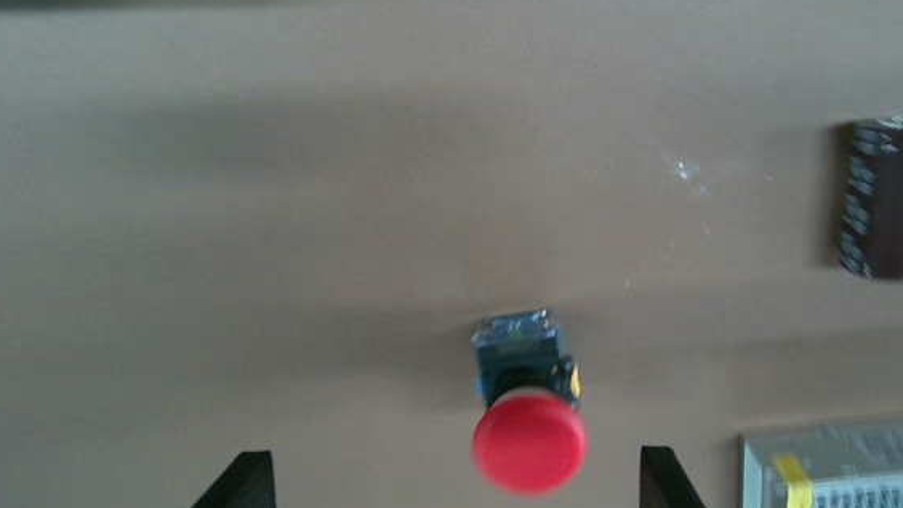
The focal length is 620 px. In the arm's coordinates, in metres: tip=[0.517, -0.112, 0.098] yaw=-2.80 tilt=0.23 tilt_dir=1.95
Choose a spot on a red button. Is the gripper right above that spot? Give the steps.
Red button: at (527, 409)
Where the gripper would land: (472, 291)
Gap right in the image ~ 0.020 m
Gap up in the image ~ -0.011 m
Image right, in the arm's axes = (cos(yaw), sin(yaw)) = (cos(-2.80), sin(-2.80)) = (-0.942, -0.335)
Image up, in the arm's axes = (-sin(yaw), cos(yaw)) = (0.335, -0.942)
Move = gap right * image right + gap up * image up = 0.020 * (-0.942, -0.335) + (-0.011) * (0.335, -0.942) = (-0.023, 0.004) m
Goal = tip + move = (0.517, -0.112) + (-0.023, 0.004) = (0.494, -0.108) m
Length of the move = sqrt((-0.023)**2 + 0.004**2) = 0.023 m
Lined up (within 0.02 m)? 0.023 >= 0.02, so no
